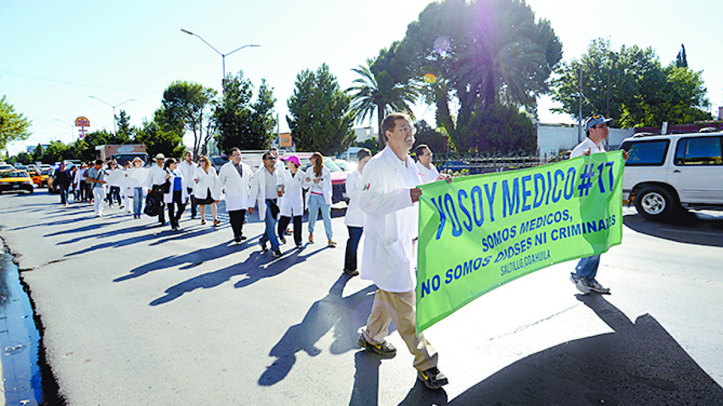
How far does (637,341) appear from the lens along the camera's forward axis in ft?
12.4

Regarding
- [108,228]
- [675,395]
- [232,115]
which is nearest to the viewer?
[675,395]

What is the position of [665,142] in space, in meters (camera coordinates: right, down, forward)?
(6.69, -1.33, 10.35)

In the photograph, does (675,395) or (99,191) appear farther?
(99,191)

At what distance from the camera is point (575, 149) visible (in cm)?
514

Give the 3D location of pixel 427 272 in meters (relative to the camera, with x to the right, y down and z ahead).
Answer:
(0.43, 0.46, 3.09)

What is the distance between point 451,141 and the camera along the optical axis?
35.1 meters

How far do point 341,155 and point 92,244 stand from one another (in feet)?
121

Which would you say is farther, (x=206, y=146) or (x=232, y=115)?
(x=206, y=146)

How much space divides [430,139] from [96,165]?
32764mm

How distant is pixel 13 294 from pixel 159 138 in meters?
40.9

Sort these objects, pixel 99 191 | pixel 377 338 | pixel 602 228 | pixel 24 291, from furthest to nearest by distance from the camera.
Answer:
pixel 99 191, pixel 24 291, pixel 602 228, pixel 377 338

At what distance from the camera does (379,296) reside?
11.6 ft

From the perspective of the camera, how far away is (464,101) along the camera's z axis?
35031 millimetres

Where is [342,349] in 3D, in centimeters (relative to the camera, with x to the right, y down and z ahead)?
(-15, 121, 390)

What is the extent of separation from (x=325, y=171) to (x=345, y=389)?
563 centimetres

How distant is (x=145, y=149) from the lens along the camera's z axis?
29453 millimetres

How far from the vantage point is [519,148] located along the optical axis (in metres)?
31.4

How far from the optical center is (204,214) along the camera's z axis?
1190 centimetres

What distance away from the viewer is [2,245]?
31.9 feet

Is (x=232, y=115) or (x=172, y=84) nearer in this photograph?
(x=232, y=115)

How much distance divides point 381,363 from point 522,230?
1.56 metres

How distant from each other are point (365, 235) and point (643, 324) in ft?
8.87
